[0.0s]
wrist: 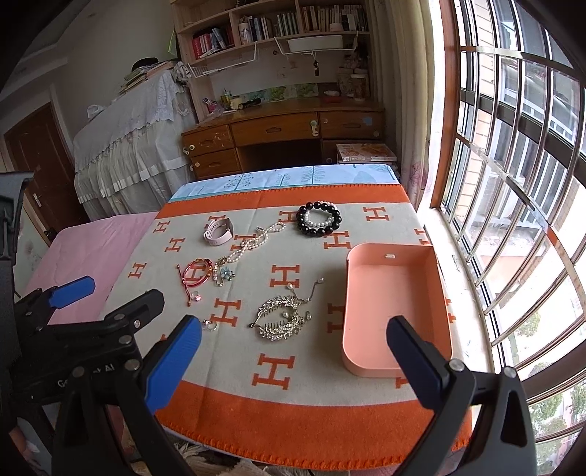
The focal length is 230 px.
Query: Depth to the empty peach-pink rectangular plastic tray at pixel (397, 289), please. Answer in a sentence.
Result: The z-distance from the camera to the empty peach-pink rectangular plastic tray at pixel (397, 289) is 0.296 meters.
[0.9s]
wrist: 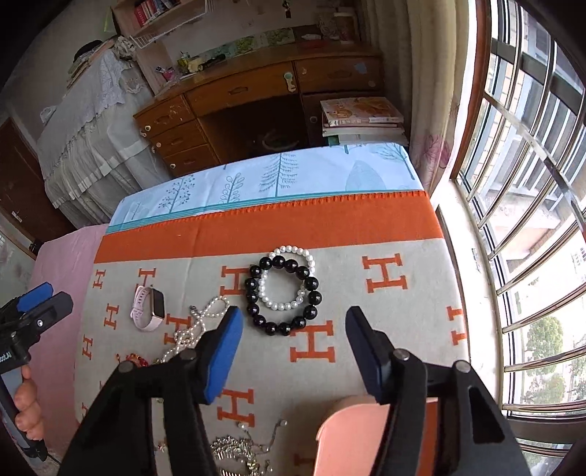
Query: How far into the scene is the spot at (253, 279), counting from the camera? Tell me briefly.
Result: The spot at (253, 279) is at a depth of 0.253 meters.
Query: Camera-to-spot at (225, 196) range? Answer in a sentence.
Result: The estimated depth of the spot at (225, 196) from the camera is 0.349 meters.
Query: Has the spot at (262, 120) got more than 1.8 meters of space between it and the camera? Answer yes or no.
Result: no
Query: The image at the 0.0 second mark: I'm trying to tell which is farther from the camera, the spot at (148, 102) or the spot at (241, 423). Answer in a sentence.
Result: Of the spot at (148, 102) and the spot at (241, 423), the more distant from the viewpoint is the spot at (148, 102).
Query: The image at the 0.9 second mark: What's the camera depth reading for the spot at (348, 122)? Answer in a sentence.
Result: The distance from the camera to the spot at (348, 122) comes out to 0.568 meters.
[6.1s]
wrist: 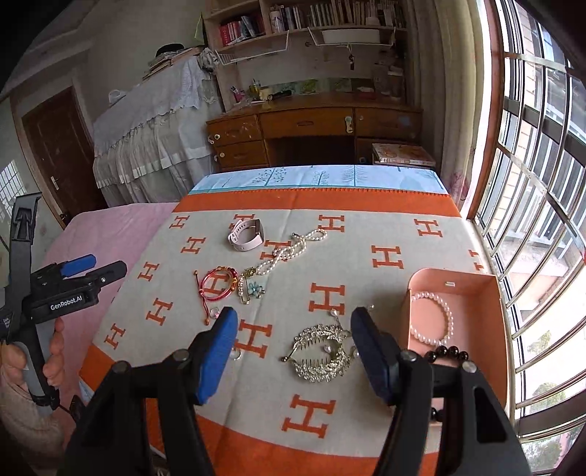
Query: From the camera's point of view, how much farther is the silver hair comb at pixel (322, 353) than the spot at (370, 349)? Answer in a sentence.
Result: From the viewpoint, the silver hair comb at pixel (322, 353) is farther than the spot at (370, 349) by approximately 0.149 meters.
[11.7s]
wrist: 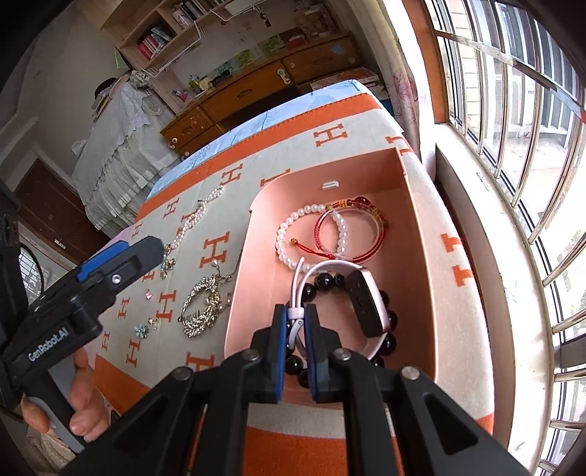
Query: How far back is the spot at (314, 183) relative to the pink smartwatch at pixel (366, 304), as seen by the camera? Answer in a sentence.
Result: Depth-wise, the spot at (314, 183) exceeds the pink smartwatch at pixel (366, 304) by 0.067 meters.
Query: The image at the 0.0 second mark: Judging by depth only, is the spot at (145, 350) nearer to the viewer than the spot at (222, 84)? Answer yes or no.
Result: yes
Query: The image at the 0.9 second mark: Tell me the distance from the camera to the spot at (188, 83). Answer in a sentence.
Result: From the look of it, the spot at (188, 83) is 0.757 meters from the camera.
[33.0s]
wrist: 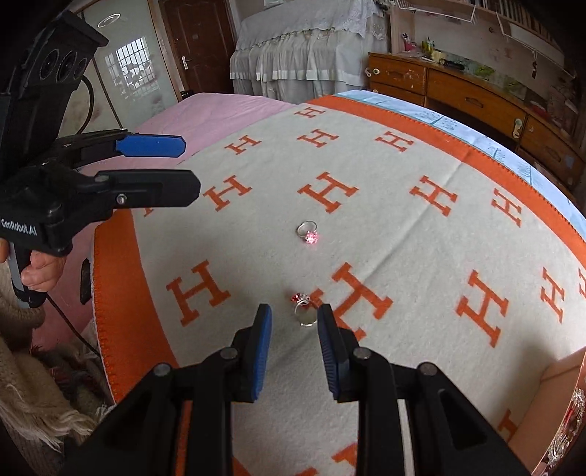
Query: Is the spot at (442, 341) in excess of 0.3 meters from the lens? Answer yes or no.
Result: no
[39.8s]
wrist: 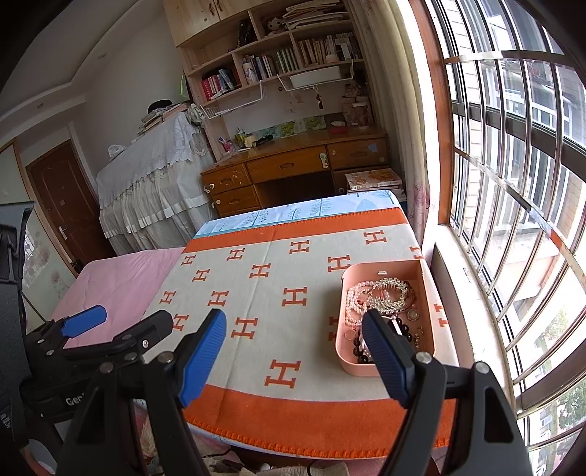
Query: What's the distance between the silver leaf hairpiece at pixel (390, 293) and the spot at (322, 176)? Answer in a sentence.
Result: Measured point to point, the silver leaf hairpiece at pixel (390, 293) and the spot at (322, 176) are 1.158 meters apart.
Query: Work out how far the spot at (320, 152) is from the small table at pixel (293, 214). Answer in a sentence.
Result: The actual distance between the spot at (320, 152) and the small table at pixel (293, 214) is close to 0.669 meters.
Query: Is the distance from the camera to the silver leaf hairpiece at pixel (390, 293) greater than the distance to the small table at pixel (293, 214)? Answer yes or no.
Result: no
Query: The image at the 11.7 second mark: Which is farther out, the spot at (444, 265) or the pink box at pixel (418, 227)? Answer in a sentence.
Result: Comparing the spot at (444, 265) with the pink box at pixel (418, 227), the object at greater depth is the spot at (444, 265).
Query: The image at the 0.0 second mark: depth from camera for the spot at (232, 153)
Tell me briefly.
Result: The depth of the spot at (232, 153) is 1.206 meters.
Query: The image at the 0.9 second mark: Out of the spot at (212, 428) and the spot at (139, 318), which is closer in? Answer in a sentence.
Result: Checking the spot at (212, 428) against the spot at (139, 318), the one with less depth is the spot at (212, 428).
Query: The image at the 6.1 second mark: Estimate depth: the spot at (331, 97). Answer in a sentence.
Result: The spot at (331, 97) has a depth from the camera of 1.074 meters.
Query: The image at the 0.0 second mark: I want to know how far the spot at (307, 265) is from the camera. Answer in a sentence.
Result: From the look of it, the spot at (307, 265) is 0.358 meters from the camera.
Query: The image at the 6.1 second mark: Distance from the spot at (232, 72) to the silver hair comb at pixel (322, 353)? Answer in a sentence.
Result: From the silver hair comb at pixel (322, 353) to the spot at (232, 72) it is 1.732 meters.
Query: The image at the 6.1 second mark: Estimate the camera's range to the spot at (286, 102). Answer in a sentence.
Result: The distance from the camera to the spot at (286, 102) comes out to 1.091 meters.
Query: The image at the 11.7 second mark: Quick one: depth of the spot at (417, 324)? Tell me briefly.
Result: The spot at (417, 324) sits 0.123 meters from the camera.
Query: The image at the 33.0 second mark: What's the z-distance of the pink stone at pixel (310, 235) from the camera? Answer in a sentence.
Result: From where the picture was taken, the pink stone at pixel (310, 235) is about 0.171 meters away.
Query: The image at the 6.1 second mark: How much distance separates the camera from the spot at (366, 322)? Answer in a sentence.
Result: From the lens, the spot at (366, 322) is about 0.097 meters away.
